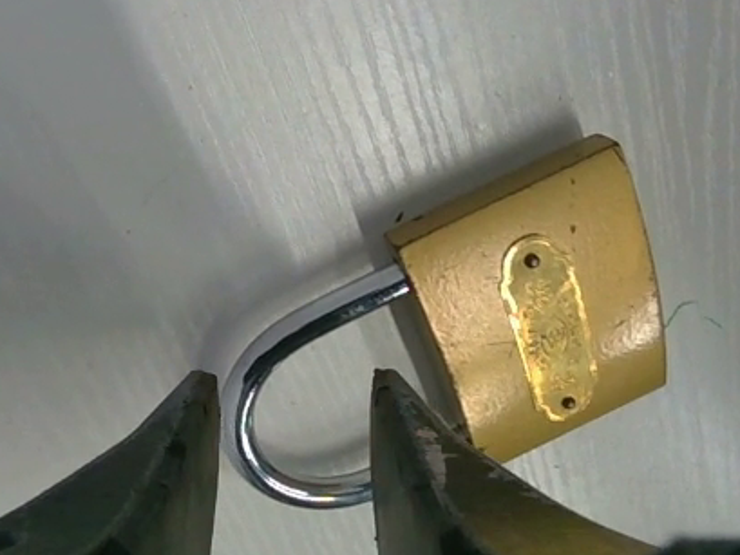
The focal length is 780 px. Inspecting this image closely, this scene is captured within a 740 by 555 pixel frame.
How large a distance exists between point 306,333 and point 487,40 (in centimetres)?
6.9

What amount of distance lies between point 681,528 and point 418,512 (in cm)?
18.4

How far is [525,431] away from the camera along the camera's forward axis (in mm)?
182

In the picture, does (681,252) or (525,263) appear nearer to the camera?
(525,263)

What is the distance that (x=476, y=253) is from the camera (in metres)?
0.16

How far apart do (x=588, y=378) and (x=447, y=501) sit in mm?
103

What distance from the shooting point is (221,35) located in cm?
14.1

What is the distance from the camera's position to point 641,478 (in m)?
0.22

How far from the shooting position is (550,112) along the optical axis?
16.7 cm

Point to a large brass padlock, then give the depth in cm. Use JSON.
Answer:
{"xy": [538, 311], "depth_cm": 16.8}

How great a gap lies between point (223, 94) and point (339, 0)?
0.03 meters

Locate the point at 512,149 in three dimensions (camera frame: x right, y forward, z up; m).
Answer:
(0.030, 0.168, 0.027)

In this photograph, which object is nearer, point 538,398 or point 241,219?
point 241,219

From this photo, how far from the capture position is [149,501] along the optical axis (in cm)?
8.4

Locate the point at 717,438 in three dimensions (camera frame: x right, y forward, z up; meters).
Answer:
(0.097, 0.227, -0.045)

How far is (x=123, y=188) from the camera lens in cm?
14.7

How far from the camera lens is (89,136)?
141mm
